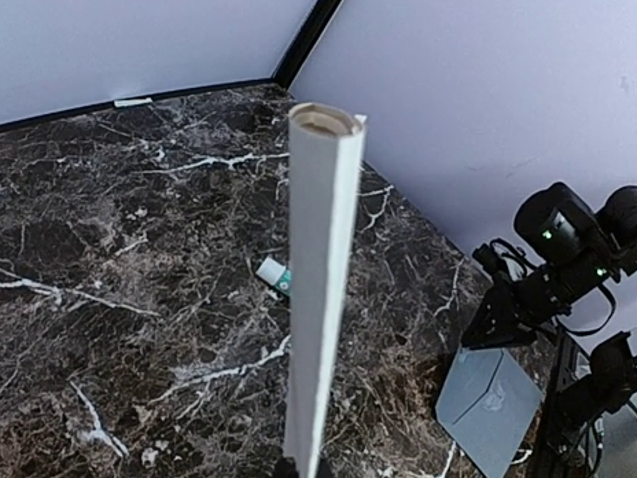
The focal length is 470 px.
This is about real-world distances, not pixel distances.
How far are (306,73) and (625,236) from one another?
68.7 centimetres

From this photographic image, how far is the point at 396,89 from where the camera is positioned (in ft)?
2.712

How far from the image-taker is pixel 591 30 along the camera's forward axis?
61.2 cm

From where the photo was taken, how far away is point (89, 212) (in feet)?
1.424

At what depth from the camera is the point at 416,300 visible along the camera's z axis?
0.623 m

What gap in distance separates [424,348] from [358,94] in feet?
1.684

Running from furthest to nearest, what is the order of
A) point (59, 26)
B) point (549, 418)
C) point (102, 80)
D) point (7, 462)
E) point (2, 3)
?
point (549, 418) → point (102, 80) → point (59, 26) → point (2, 3) → point (7, 462)

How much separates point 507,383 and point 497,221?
1.040 ft

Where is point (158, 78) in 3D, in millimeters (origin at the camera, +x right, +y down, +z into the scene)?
(-236, -237, 644)

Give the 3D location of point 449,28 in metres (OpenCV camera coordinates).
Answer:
(0.229, -0.359, 0.735)

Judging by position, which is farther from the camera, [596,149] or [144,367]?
[596,149]

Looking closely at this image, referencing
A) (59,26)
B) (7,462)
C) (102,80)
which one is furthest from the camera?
(102,80)

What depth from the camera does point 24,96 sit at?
1.510 feet

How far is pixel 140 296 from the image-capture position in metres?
0.407

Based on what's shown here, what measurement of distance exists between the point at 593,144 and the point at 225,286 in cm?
61.6

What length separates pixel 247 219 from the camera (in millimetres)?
554

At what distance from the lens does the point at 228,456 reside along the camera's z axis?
348 mm

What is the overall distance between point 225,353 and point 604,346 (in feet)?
1.699

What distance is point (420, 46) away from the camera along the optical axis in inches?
30.45

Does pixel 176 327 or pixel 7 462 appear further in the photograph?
pixel 176 327

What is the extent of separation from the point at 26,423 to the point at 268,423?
0.659 feet

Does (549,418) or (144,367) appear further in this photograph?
(549,418)

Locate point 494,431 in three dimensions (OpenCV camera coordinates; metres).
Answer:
(0.218, 0.237, 0.521)
